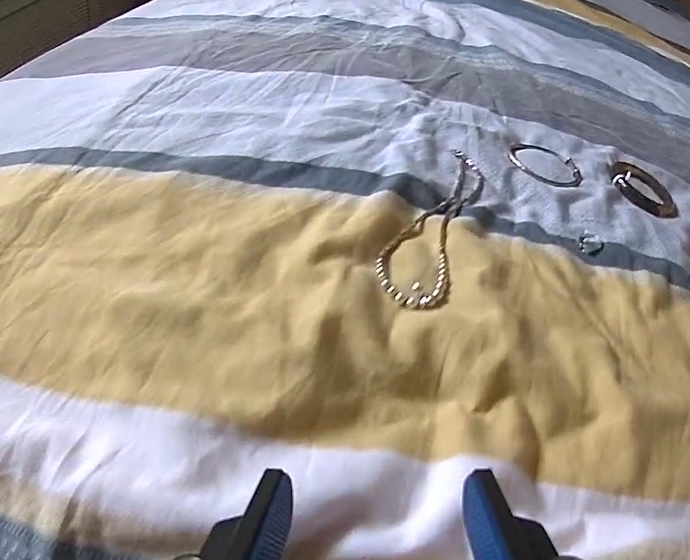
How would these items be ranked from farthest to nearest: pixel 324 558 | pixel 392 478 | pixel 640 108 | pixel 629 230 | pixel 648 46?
1. pixel 648 46
2. pixel 640 108
3. pixel 629 230
4. pixel 392 478
5. pixel 324 558

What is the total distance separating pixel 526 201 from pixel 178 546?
323 millimetres

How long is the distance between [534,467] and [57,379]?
0.246 meters

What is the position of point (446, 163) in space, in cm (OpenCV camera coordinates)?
(7.9, -9.5, 35.3)

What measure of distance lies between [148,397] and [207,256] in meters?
0.095

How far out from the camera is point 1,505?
6.20 inches

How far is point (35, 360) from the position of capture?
210 millimetres

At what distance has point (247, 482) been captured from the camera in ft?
0.573

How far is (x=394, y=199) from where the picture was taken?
11.96 inches

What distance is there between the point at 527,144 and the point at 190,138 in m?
0.300

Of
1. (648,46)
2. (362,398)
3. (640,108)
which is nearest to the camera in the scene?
(362,398)

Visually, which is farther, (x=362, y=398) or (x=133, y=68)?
(x=133, y=68)

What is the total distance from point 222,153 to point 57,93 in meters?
0.292

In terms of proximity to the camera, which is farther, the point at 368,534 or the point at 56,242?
the point at 56,242

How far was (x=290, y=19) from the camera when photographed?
632 mm

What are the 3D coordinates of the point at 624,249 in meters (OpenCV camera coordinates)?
(0.213, -0.031, 0.309)

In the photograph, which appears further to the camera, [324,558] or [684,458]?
[684,458]

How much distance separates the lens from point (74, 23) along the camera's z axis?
1.184 meters

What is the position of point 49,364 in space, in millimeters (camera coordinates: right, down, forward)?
(-161, 38, 209)

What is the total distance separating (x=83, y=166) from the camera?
1.058ft

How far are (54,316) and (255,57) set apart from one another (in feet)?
1.276

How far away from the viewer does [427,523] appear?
0.168 m

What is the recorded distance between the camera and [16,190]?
30.2cm
